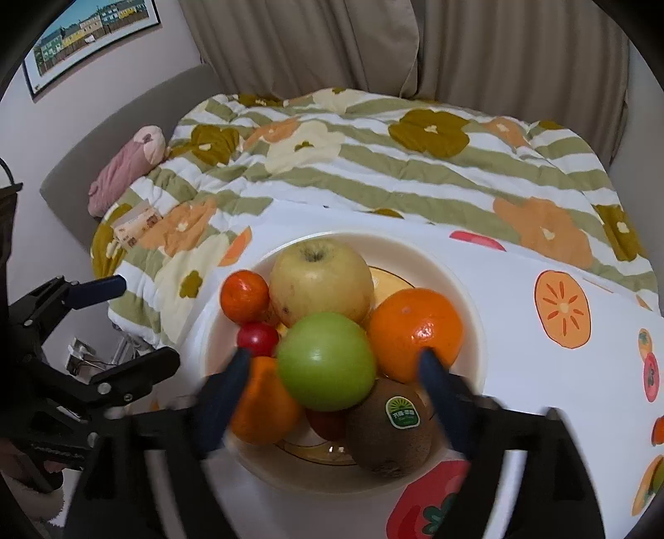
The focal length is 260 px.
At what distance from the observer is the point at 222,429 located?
7.7 cm

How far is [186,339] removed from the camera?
209 millimetres

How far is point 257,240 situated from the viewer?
0.27 m

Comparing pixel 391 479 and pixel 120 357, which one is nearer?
pixel 391 479

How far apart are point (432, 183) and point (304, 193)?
317 millimetres

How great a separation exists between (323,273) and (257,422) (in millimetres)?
95

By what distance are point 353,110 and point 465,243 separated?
34.99 inches

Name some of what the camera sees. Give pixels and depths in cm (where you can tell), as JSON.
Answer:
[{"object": "small packet", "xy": [137, 226], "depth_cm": 56.2}, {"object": "green apple", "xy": [327, 361], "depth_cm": 11.3}, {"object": "cream bowl", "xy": [471, 307], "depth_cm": 15.6}, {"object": "pink plush", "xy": [125, 170]}, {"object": "yellow apple", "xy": [320, 282], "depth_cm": 15.0}, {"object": "mandarin", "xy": [244, 295], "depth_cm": 16.8}]

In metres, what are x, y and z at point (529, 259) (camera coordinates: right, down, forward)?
(0.203, -0.025, 0.205)

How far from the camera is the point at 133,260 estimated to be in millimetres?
541

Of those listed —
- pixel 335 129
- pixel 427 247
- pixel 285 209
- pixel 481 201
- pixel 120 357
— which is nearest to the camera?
pixel 427 247

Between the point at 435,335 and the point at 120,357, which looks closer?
the point at 435,335

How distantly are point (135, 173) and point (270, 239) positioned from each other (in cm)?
79.0

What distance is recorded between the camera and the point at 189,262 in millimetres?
544

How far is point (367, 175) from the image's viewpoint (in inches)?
23.80

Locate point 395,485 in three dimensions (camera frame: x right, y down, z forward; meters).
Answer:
(0.035, 0.112, 0.105)

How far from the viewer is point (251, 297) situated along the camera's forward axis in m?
0.17

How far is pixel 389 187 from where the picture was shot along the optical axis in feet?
1.90
